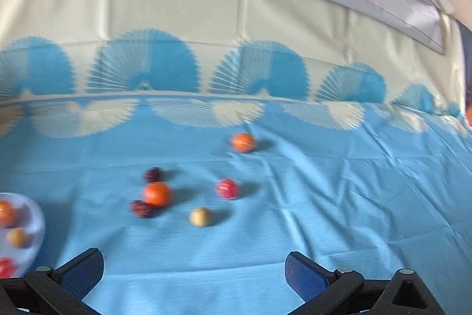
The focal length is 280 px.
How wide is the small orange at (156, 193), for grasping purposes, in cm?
3.8
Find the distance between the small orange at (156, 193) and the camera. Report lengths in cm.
36.4
